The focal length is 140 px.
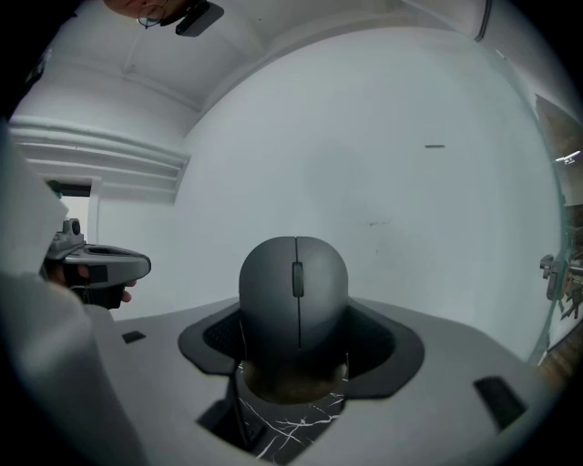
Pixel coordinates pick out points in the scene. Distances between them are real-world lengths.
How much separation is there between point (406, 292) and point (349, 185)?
44.9cm

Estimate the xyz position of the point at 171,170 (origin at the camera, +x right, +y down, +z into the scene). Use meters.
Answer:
(-1.477, -0.740, 1.261)

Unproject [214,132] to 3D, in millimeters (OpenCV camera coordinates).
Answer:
(-683, -857, 938)

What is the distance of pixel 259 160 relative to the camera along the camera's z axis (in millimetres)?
692

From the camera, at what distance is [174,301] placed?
1.22 metres

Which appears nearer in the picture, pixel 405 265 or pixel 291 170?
pixel 405 265

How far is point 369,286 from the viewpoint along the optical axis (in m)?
0.45

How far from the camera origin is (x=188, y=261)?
115.7 centimetres

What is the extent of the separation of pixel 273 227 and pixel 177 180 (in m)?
1.59

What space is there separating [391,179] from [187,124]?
2.42 m

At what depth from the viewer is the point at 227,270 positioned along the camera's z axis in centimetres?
83.4

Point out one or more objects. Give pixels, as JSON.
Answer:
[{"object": "grey mouse", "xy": [294, 290]}]

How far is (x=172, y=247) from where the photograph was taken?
1385 millimetres

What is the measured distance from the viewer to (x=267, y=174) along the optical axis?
2.185ft

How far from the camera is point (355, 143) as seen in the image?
46.3 centimetres

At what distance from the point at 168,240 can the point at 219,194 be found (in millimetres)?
1141

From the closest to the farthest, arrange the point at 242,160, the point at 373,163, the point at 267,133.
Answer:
the point at 373,163 < the point at 267,133 < the point at 242,160

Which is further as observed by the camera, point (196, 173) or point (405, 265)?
point (196, 173)
